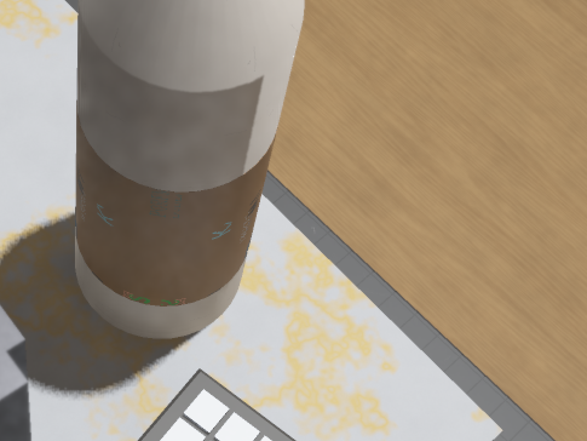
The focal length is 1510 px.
* **the spot at pixel column 534, row 30 range from camera (inches):** 76.2
* **the spot at pixel column 560, row 434 distance from lens (inches):** 66.1
* **Euclidean distance the spot at pixel column 491, row 377 to the spot at pixel column 240, row 205 (inches):** 42.4
* **the spot at pixel column 127, row 263 distance from lens (inches):** 27.5
* **line length the spot at pixel column 560, row 434 to the spot at pixel column 534, row 30 (inches):** 21.4
* **the spot at pixel column 93, row 96 ↔ the spot at pixel column 127, row 263 distance (inches):** 4.7
* **lens-to-spot at pixel column 240, row 205 distance (inches):** 26.3
